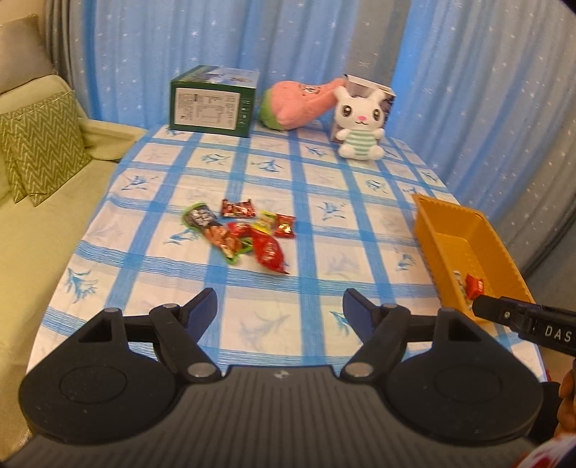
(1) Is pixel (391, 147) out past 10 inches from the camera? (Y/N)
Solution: Y
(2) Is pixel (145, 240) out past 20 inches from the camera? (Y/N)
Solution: N
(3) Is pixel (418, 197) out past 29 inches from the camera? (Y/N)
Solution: N
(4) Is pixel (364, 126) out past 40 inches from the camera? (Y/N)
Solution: N
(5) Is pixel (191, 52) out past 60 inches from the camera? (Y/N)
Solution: N
